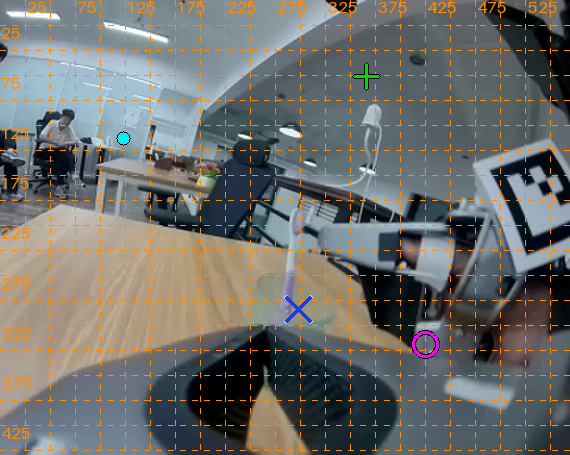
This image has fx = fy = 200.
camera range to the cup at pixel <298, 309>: 0.20 m
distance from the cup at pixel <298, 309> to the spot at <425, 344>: 0.12 m
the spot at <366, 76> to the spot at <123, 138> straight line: 4.73 m
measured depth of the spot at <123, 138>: 3.16 m
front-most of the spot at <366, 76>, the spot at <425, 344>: the spot at <425, 344>
